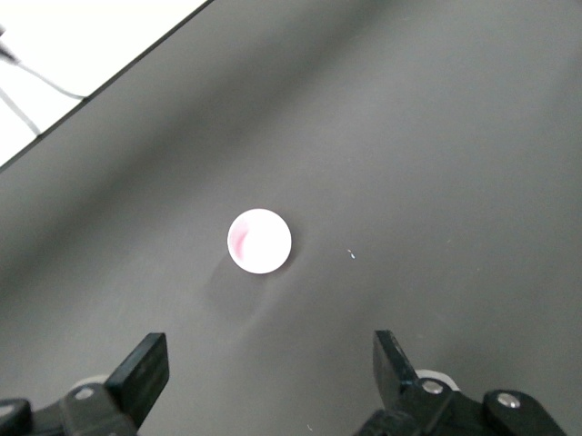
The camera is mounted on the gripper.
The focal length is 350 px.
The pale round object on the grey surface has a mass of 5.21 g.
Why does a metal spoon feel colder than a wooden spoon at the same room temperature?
Metal conducts heat away from the hand more quickly than wood does.
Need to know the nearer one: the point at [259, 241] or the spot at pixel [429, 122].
point at [259, 241]
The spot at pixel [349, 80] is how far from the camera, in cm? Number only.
58.3
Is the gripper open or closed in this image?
Open
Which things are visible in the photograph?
A pale round object, a grey surface, black gripper fingers and cables
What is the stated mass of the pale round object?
5.21 g
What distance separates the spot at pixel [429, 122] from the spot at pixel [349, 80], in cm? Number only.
15.4
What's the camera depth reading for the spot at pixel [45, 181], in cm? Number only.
46.8
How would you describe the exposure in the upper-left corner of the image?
The upper-left corner is overexposed and appears almost entirely white.
